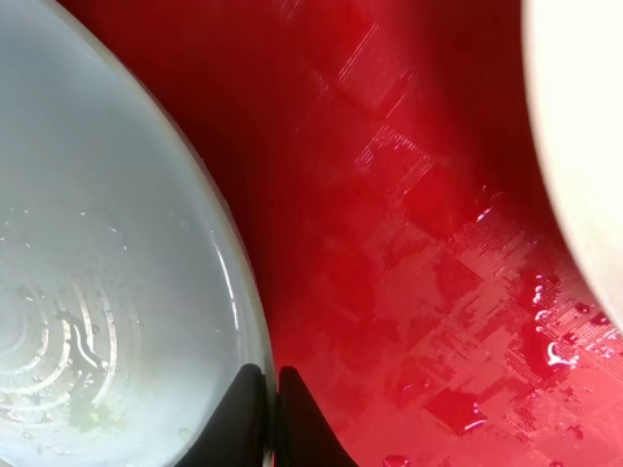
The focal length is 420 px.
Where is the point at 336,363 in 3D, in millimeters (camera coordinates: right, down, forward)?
(6, 32, 106)

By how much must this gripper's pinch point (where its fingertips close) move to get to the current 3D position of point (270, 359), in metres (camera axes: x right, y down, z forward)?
(0.000, -0.003, 0.011)

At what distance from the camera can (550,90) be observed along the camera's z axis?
0.070 metres

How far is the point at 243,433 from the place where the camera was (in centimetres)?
6.3

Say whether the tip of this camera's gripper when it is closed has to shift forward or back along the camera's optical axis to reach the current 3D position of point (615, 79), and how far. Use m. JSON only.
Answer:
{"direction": "back", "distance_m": 0.021}

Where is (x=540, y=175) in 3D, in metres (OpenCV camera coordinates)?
(0.043, -0.011, 0.085)

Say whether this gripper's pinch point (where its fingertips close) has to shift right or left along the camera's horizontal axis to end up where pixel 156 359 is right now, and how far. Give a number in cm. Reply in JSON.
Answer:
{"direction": "left", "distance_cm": 3.2}

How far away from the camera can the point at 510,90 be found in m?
0.080

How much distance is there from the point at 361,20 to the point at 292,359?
7.9cm

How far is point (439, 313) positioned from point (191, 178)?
6.3 centimetres

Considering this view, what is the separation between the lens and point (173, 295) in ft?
0.341

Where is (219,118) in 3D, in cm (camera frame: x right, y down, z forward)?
(-2.0, -2.5, 8.9)

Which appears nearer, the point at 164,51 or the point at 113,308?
the point at 164,51

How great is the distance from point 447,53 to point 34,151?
3.68 inches

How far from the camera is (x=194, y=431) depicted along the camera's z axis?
11.8 cm

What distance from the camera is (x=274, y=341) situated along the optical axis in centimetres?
10.7

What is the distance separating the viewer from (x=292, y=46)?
8.2 centimetres

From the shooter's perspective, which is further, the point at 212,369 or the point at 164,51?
the point at 212,369

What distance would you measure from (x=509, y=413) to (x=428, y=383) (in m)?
0.019

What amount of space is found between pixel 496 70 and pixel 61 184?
0.319ft

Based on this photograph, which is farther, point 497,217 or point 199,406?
point 199,406

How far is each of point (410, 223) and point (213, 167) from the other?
0.146ft

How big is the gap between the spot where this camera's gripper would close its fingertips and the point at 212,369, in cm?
2.3

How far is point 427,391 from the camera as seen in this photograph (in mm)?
105

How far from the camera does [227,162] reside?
9.2 centimetres
